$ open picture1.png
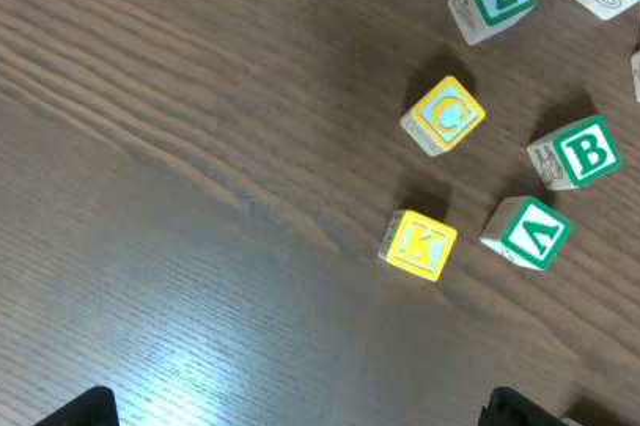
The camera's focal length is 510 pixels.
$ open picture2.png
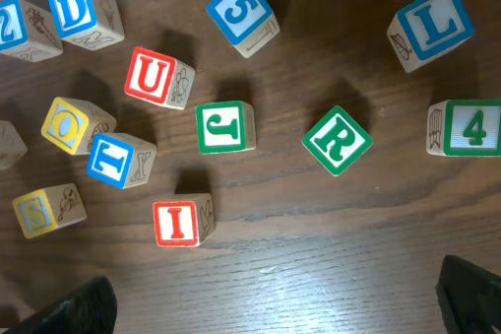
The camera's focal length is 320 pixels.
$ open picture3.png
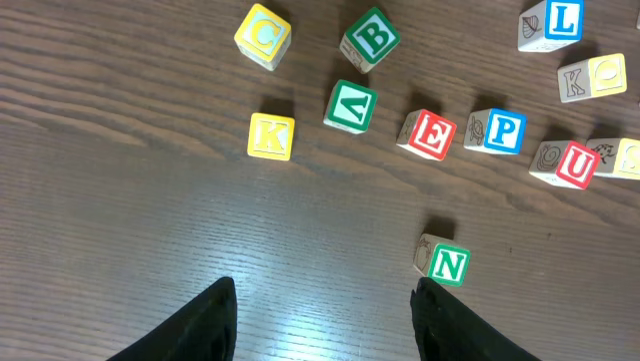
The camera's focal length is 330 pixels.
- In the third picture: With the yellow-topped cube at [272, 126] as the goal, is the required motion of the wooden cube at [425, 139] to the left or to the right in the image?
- left
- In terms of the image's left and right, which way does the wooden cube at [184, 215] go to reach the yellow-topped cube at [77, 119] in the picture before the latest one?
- left
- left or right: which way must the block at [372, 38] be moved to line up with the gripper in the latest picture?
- left
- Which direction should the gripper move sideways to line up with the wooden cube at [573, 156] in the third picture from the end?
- right
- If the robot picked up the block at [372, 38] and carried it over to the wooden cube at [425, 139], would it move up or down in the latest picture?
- down
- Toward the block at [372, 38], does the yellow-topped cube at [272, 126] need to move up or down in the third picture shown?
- up
